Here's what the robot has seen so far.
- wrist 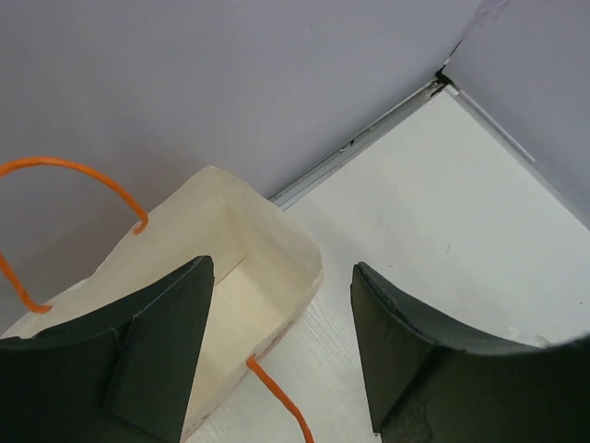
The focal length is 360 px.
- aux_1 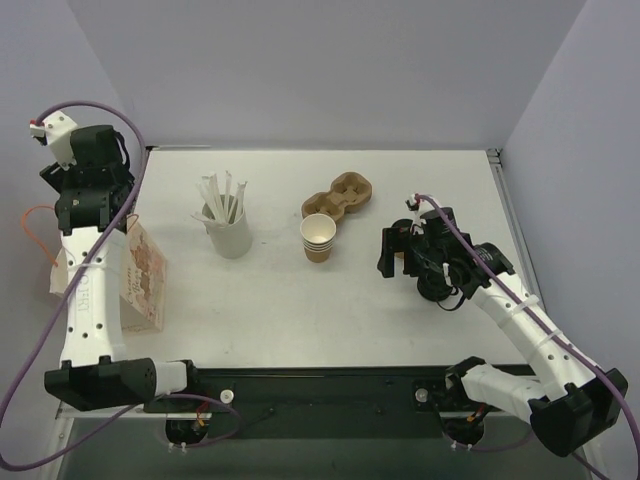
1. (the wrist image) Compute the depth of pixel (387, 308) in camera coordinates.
Roughly 0.093 meters.
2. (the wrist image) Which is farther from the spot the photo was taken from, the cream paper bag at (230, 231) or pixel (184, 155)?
The cream paper bag at (230, 231).
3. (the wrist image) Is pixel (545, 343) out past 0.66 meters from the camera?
No
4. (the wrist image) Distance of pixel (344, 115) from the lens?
Pixel (344, 115) sits about 0.484 meters away.
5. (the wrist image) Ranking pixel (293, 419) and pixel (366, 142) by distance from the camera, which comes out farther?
Pixel (366, 142), I'd say.
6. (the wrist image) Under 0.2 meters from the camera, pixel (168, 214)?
No
